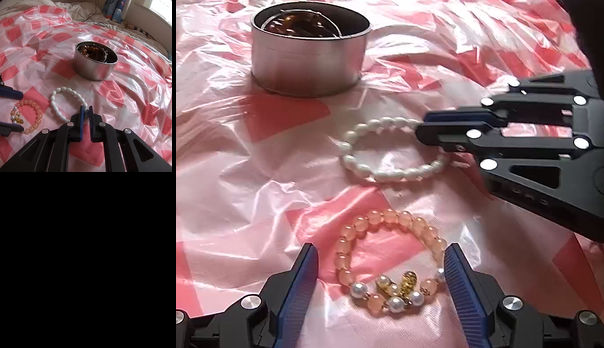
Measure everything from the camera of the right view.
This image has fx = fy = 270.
Tell me how far it is between pixel (592, 148) and the round metal tin at (310, 55). Use inches. -> Approximately 6.9 inches.
How far does the camera sit from pixel (238, 78) in inches? -> Approximately 7.1 inches.
How far would I have to move to get from pixel (238, 78) to pixel (521, 44) in a straight line in inches? -> Approximately 16.8 inches.
how far is it pixel (339, 200) to pixel (536, 13)
Use inches. -> Approximately 32.6 inches.
Is the round metal tin at (310, 55) more distant from the camera than 3 inches? Reply YES or NO. -> YES.
Which has the larger distance to the camera, pixel (499, 291) or pixel (339, 200)? -> Pixel (339, 200).
From this vantage point, how far off is pixel (521, 44) in inches? -> Approximately 15.4 inches.
Depth to pixel (418, 212), please. Use inches. -> Approximately 6.1 inches.
